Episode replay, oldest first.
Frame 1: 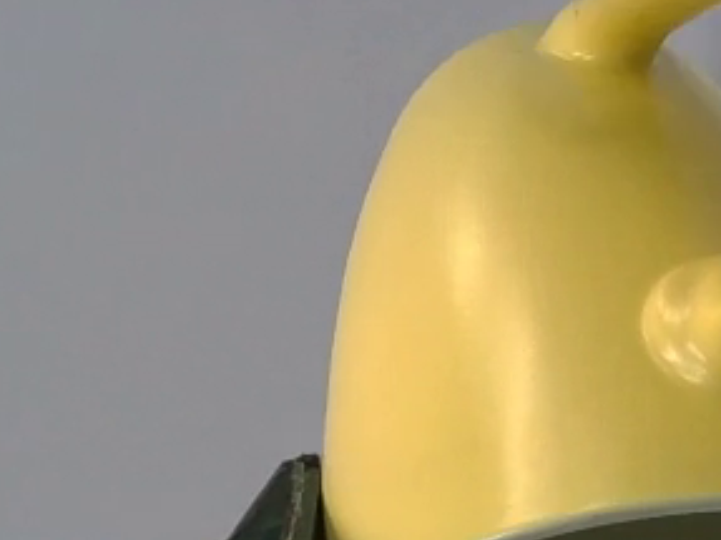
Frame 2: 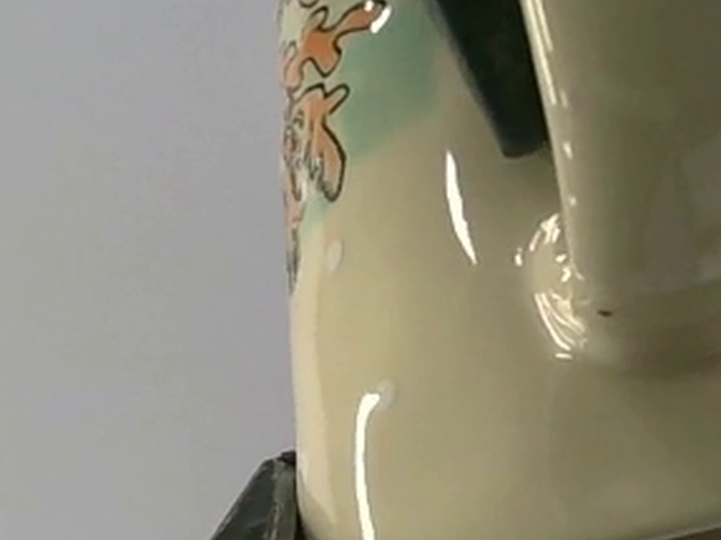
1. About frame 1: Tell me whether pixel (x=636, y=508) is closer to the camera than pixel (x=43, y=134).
yes
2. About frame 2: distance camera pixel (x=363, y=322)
0.109m
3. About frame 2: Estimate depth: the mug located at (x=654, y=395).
0.094m
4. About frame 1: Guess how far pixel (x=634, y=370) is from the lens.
0.094m
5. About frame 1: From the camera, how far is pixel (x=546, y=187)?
0.114m
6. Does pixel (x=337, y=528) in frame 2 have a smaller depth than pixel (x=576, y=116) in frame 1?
yes
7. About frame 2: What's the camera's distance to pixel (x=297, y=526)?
0.113m
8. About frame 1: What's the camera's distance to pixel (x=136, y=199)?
0.593m
